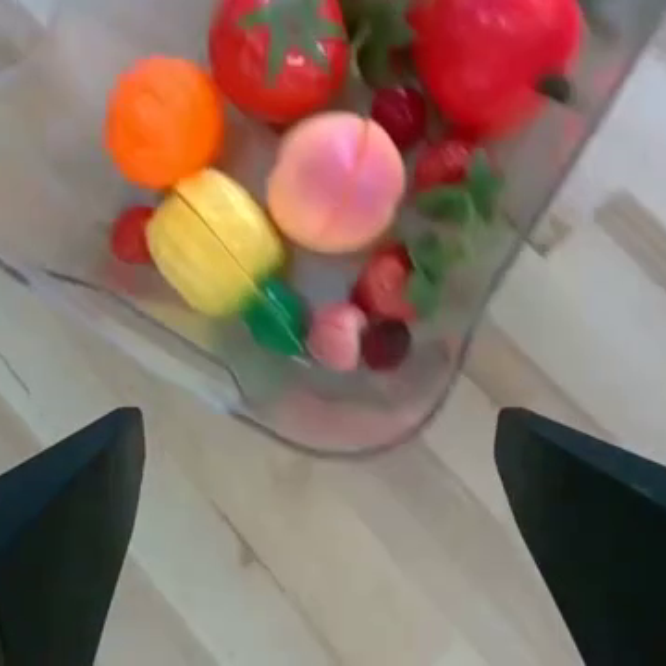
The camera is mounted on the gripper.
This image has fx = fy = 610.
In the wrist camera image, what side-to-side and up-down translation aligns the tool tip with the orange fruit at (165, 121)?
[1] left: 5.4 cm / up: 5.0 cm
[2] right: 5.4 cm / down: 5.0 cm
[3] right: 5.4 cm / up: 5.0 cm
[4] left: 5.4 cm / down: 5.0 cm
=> 1
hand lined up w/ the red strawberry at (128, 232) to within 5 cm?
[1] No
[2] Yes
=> 1
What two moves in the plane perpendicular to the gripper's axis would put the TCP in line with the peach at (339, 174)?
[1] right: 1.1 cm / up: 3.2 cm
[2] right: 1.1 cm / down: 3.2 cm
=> 1
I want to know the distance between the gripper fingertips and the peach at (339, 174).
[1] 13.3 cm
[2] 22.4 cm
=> 1
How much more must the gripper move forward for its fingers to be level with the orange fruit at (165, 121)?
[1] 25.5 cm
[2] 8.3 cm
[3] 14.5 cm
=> 3
